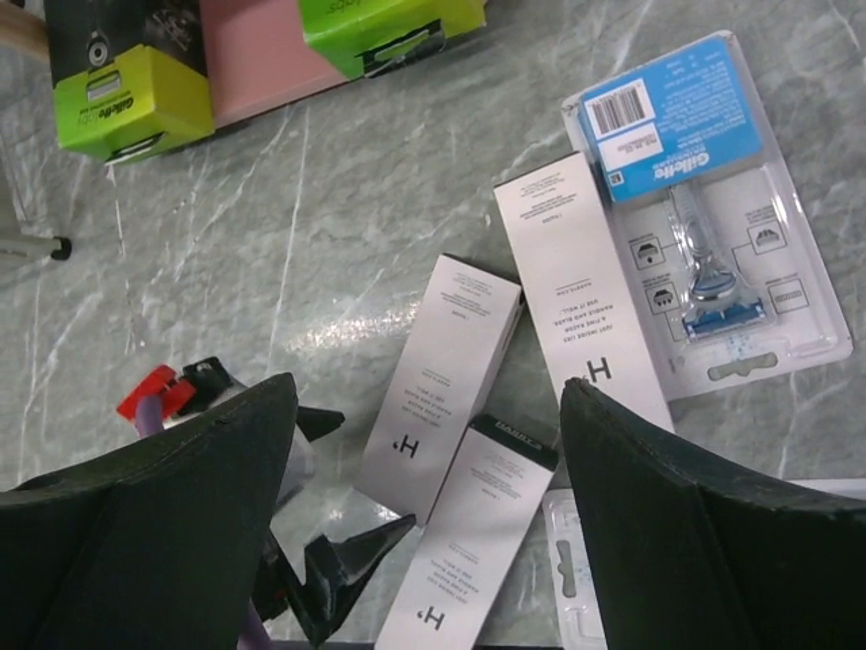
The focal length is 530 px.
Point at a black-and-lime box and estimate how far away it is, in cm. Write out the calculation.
Position in the image: (127, 57)
Endpoints: (53, 83), (205, 68)
Apparent size = √((205 - 53)² + (83 - 68)²) = 153 px
Actual size ≈ 11.0 cm
Distance from the camera = focal length · actual size / apparent size = 530 · 11.0 / 153 = 38.1 cm
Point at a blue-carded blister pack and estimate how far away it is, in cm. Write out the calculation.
Position in the image: (720, 256)
Endpoints: (646, 64), (762, 377)
Apparent size = √((762 - 646)² + (377 - 64)²) = 334 px
Actual size ≈ 18.8 cm
Distance from the camera = focal length · actual size / apparent size = 530 · 18.8 / 334 = 29.8 cm
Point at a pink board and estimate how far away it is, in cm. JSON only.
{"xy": [263, 68], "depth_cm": 38.9}
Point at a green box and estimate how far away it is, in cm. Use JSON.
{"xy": [366, 37], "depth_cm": 31.0}
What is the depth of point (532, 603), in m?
0.341
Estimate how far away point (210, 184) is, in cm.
44.2
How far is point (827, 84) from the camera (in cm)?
28.8
